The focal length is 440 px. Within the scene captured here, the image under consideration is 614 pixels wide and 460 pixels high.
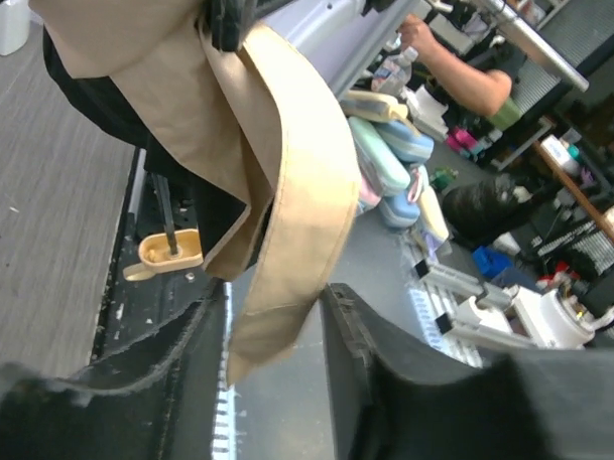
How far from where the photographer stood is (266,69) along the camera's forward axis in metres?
0.106

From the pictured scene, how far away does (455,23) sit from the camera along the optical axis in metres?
0.853

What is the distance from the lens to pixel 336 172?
111 millimetres

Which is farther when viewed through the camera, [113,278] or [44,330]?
[113,278]

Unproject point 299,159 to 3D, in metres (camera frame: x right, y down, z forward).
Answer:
(-0.002, -0.017, 0.106)

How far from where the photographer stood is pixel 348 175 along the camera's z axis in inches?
4.46

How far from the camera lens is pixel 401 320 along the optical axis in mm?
675

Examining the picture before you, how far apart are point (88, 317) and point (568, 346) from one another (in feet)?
2.721

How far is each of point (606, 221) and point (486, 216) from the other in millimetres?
859

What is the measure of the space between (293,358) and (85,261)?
0.246 metres

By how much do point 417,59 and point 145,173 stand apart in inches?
30.46

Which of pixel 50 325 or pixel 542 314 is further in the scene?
pixel 542 314

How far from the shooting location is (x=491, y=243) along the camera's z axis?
3.319m

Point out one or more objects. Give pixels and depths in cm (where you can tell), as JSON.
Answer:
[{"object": "flat beige strap", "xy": [295, 189], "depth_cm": 10.6}, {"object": "tan handle", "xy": [169, 252]}]

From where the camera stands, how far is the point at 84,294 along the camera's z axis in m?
0.395

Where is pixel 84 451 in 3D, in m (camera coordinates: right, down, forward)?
(-0.023, 0.023, 0.044)

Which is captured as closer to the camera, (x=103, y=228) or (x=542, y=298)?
(x=103, y=228)

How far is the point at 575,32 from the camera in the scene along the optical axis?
4.235m
